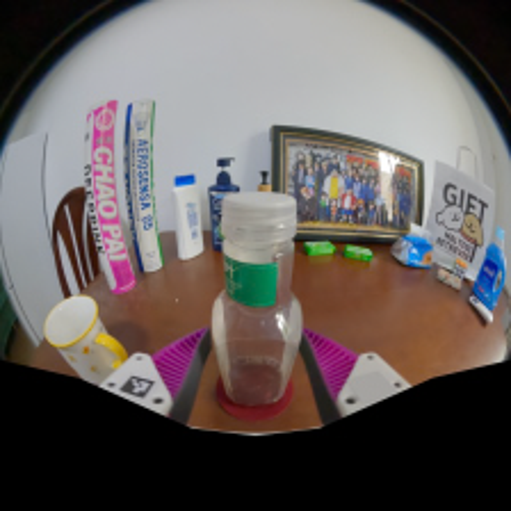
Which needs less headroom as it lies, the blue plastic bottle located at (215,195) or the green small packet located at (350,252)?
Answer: the green small packet
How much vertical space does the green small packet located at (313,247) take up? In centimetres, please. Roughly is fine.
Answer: roughly 2cm
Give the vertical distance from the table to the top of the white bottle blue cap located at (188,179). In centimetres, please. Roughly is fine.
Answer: roughly 20cm
